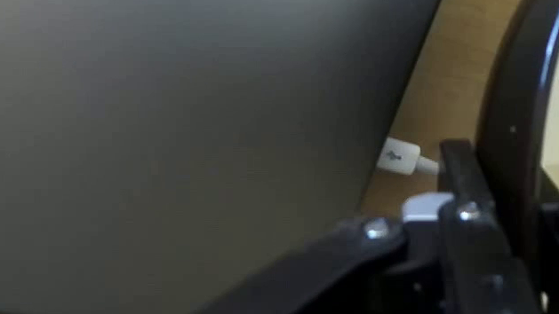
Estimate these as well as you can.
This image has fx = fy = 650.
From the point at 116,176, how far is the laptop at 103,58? Approx. 0.034 m
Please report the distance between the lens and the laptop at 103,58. Approx. 0.179 m
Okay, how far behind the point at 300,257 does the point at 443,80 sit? Approx. 0.110 m
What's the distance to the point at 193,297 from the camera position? Approx. 0.207 m
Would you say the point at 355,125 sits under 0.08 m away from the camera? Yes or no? No
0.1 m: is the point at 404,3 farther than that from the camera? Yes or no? Yes
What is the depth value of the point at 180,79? Approx. 0.185 m
